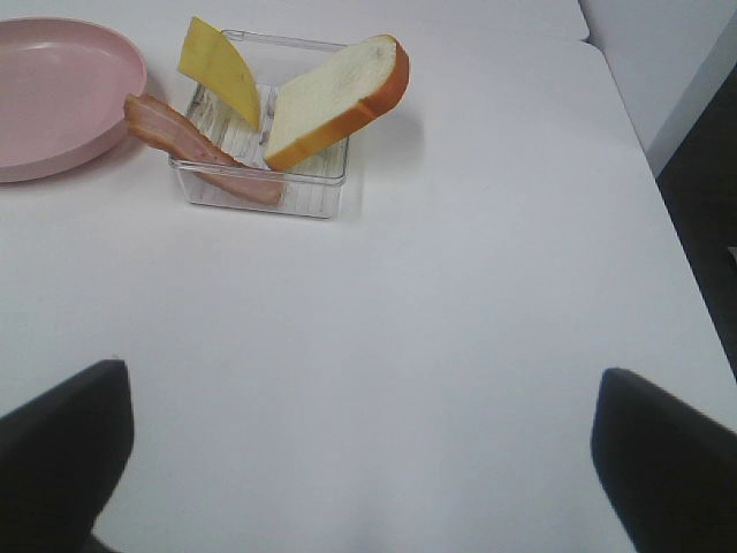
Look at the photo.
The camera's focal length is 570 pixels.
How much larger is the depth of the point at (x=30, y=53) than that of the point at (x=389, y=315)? 13.4 centimetres
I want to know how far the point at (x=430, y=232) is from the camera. 46.0 centimetres
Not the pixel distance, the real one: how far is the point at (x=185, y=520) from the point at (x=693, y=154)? 52.0 centimetres
